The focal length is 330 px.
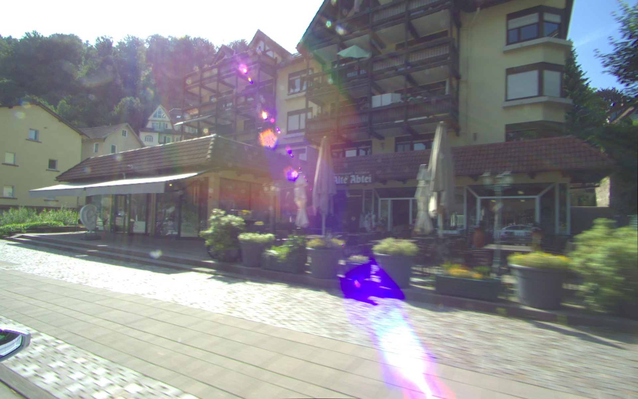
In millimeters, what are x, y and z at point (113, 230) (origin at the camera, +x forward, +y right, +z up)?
(17557, -11058, -1295)

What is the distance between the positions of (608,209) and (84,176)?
34.7 m

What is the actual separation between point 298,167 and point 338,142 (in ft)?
13.1

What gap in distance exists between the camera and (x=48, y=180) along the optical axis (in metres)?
41.7

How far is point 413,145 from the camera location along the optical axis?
18.8m

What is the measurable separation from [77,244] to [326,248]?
1169 cm

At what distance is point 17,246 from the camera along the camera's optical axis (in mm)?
13719

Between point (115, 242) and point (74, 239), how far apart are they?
9.02ft

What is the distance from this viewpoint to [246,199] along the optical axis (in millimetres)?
16368

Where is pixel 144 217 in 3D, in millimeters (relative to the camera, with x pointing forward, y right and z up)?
(20204, -10871, -686)

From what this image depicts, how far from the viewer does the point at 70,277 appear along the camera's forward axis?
7601mm

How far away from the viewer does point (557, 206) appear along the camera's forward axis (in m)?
13.1

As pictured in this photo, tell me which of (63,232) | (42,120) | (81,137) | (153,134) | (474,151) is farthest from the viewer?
(153,134)

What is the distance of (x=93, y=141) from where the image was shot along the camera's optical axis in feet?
172

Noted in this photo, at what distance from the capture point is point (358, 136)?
63.8 feet

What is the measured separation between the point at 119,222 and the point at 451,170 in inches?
726

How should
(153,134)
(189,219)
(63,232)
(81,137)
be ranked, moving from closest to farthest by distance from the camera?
(189,219), (63,232), (81,137), (153,134)

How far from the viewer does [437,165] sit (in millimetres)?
9925

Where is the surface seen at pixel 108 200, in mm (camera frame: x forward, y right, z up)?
(21363, -13780, 309)

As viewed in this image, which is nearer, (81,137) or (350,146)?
(350,146)

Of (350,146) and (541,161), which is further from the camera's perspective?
(350,146)

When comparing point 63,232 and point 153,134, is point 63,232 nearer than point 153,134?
Yes

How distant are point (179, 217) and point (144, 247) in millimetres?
2704
